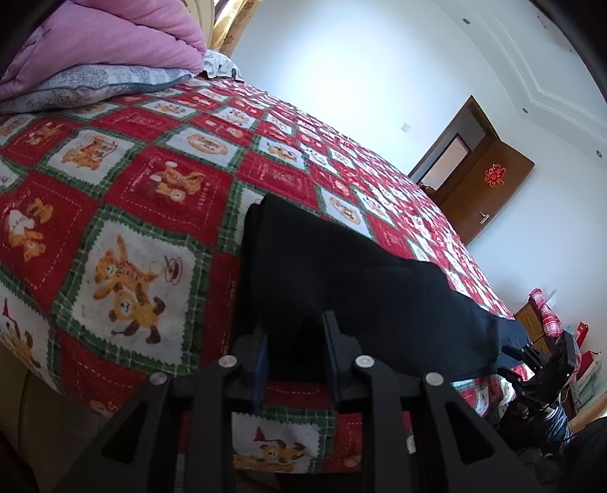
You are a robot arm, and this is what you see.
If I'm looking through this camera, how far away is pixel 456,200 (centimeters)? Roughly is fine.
around 251 cm
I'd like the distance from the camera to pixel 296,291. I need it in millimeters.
around 129 mm
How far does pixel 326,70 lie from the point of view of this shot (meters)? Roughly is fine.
around 1.67 m
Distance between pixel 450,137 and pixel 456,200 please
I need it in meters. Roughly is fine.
around 2.09 m
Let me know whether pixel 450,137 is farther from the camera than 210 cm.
yes
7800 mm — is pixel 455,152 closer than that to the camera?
yes
